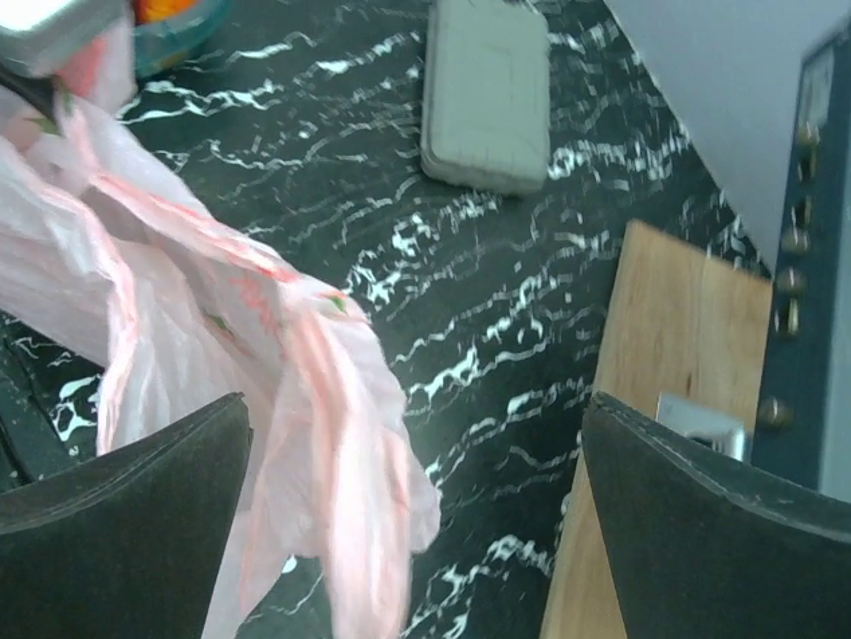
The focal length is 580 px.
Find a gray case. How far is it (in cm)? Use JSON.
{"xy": [486, 148], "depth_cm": 53.8}
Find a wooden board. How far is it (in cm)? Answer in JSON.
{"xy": [687, 316], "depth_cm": 59.6}
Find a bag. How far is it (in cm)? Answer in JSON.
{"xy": [83, 240], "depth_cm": 22.4}
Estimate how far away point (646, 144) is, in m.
0.656
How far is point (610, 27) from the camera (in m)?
0.686
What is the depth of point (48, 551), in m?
0.069
